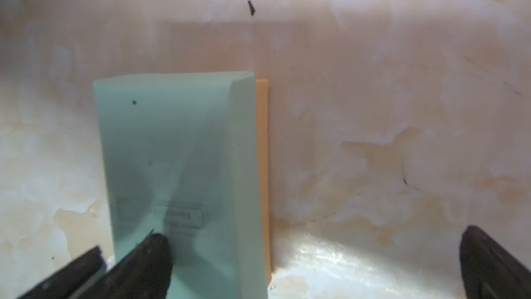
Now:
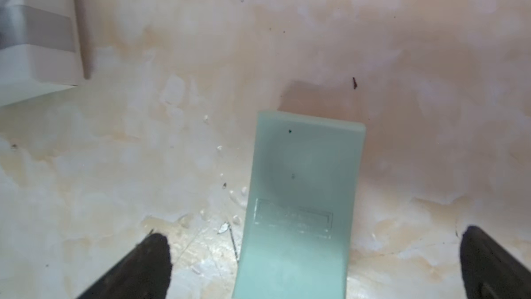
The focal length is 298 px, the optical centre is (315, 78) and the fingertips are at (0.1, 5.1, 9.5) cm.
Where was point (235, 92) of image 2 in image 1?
[121, 51]
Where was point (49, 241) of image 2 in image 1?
out of view
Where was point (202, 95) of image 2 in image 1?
[89, 62]
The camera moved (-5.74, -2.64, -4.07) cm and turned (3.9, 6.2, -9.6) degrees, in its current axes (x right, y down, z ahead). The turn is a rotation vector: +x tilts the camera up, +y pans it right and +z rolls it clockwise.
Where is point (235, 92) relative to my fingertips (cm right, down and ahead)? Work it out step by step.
Same point in image 1: (121, 51)
Lens distortion: small
Without the rotation = (121, 51) rotated by (-3.9, -6.2, 9.6) degrees = (80, 33)
Parallax in x = 80 - 235 = -155 px
Pixels from centre = 80 - 315 = -235 px
Depth = (focal length * move right - pixels from centre * move ahead) / parallax = (298 * (-5.74) - (-235) * (-4.07)) / (-155) = (-1710.52 - 956.45) / (-155) = -2666.97 / (-155) = 17.2 cm
Right of the camera = (x - centre x) * depth / focal length = (235 - 315) * 17.2 / 298 = -4.6 cm
Down from the camera = (y - centre y) * depth / focal length = (92 - 78) * 17.2 / 298 = 0.8 cm
From the fingertips = (right, down, depth) - fingertips = (-4.6, 0.8, 17.2) - (0.1, 5.1, 9.5) = (-4.7, -4.3, 7.7) cm
Is that point where the fingertips would close? no
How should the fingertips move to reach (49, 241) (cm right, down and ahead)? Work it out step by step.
Same point in image 1: out of view, so can't triangulate
Depth by eye ≈ 17.7 cm
Right of the camera ≈ -15.8 cm
Down from the camera ≈ 9.1 cm
From the fingertips = (right, down, depth) - fingertips = (-15.8, 9.1, 17.7) - (0.1, 5.1, 9.5) = (-15.9, 4.0, 8.2) cm
Is that point where the fingertips would close? no
